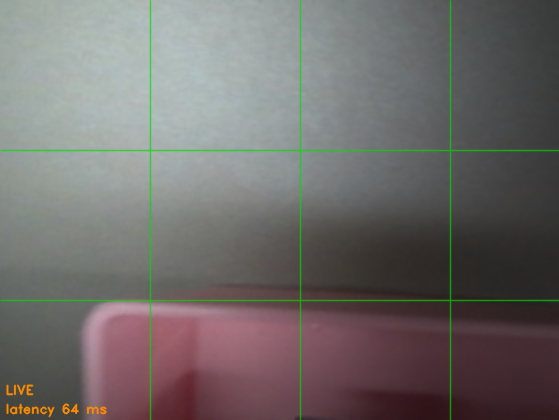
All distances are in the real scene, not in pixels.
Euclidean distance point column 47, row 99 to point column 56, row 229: 4.2 cm
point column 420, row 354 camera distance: 23.2 cm
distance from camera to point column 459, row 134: 22.8 cm
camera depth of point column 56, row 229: 24.9 cm
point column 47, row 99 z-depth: 24.6 cm
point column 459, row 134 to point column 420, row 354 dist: 7.3 cm
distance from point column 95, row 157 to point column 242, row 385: 8.8 cm
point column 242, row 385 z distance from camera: 24.0 cm
